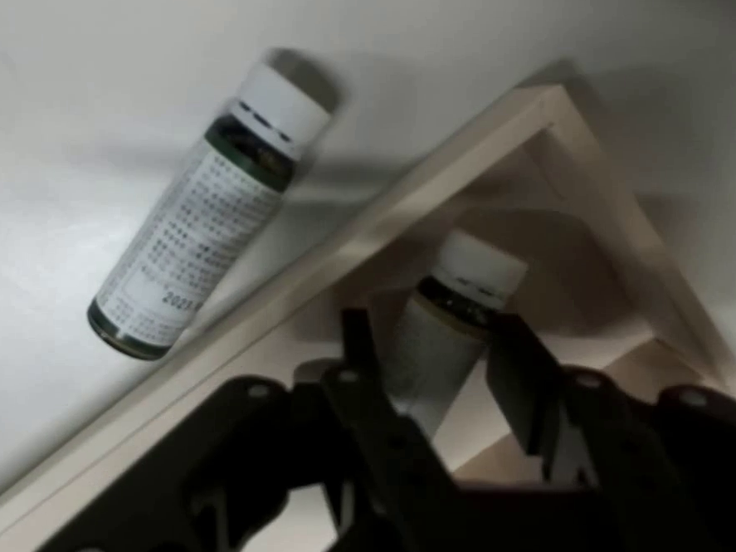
- What's the camera's distance to the point at (481,371)?
- About 18.4 centimeters from the camera.
- Please identify which of the white-capped bottle @ (478,268) and the point at (712,105) is nearest the camera.
- The white-capped bottle @ (478,268), by the look of it.
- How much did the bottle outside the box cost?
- Can't tell from the photo.
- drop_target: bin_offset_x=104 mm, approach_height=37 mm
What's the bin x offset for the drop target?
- The bin x offset is 104 mm.
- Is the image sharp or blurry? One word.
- Blurry
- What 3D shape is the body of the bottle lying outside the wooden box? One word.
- Cylindrical
